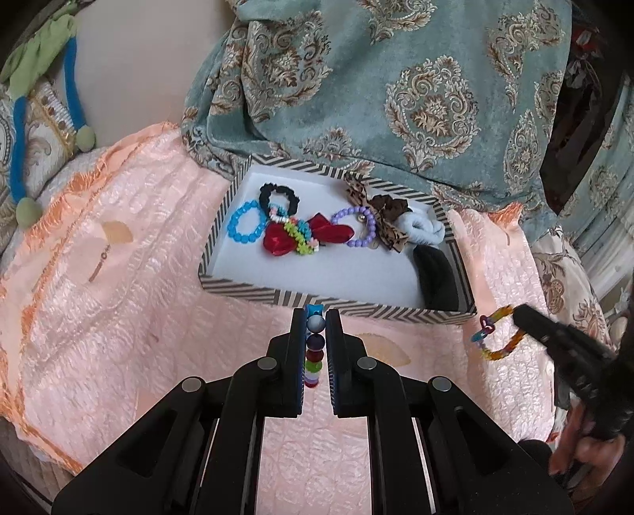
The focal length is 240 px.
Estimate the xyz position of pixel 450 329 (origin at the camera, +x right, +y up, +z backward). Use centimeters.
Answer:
(17.8, -9.0, -27.4)

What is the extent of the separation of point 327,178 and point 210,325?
0.28 metres

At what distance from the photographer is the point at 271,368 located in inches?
2.98

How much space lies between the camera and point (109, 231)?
0.26 metres

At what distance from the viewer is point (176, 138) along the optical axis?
0.37 metres

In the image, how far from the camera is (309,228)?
0.921 feet

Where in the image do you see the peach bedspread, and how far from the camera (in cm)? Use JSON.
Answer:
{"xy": [119, 309], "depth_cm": 18.3}

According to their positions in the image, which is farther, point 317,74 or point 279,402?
point 317,74

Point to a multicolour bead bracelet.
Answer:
[315, 349]

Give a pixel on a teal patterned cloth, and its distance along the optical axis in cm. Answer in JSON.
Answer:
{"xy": [396, 87], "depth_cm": 34.9}

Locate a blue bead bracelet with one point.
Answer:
(246,226)

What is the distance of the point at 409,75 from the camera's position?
13.15 inches

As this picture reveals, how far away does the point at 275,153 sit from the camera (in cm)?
40.1

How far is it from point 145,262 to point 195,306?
7.6cm

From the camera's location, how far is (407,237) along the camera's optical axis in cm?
29.8

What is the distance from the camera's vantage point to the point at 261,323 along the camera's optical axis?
23.4 centimetres

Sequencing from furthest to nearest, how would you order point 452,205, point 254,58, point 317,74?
point 452,205 > point 317,74 > point 254,58

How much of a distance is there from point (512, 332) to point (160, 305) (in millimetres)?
488

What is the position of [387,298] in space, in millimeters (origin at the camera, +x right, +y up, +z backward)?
(89, -47, -285)

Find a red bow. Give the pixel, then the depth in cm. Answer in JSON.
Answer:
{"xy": [329, 231], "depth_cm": 29.2}

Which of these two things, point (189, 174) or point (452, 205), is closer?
point (189, 174)

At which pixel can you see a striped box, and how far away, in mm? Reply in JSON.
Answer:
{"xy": [333, 300], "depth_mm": 229}

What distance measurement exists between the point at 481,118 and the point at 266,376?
0.56m
